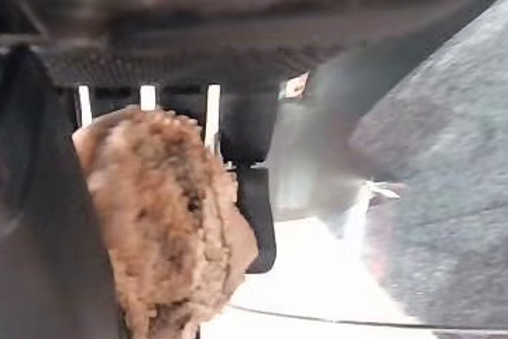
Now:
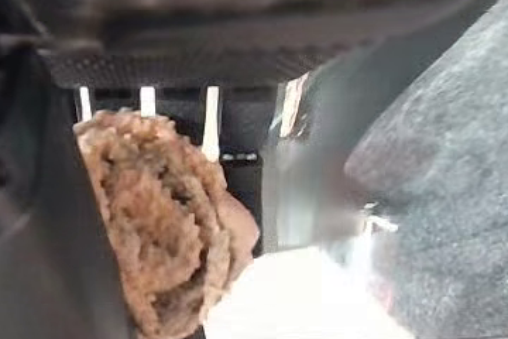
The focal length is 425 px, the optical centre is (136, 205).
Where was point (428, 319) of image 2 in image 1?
[418, 293]
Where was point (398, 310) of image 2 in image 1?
[390, 282]
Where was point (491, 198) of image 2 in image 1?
[494, 177]
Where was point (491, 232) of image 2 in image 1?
[490, 211]
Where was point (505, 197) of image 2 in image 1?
out of view
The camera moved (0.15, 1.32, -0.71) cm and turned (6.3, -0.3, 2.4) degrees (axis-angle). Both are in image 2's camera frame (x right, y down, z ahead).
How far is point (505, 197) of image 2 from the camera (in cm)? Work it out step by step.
Same point in image 1: out of view, so can't triangulate
Estimated depth ≈ 48.7 cm
